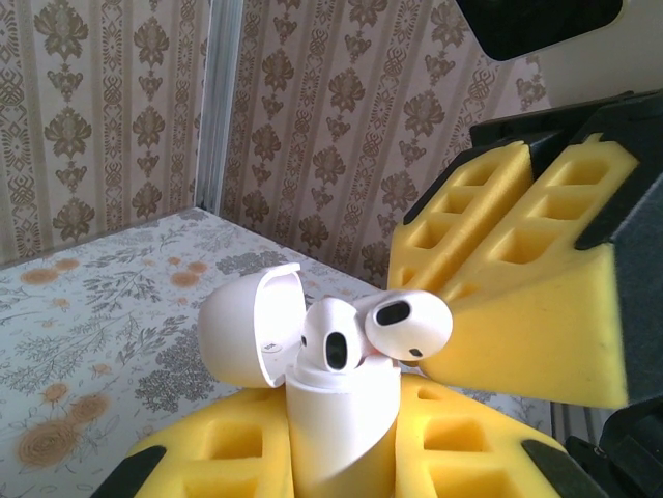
Q: How far away does the earbud near (335,342) sit from the point where this was shot?
A: 3 inches.
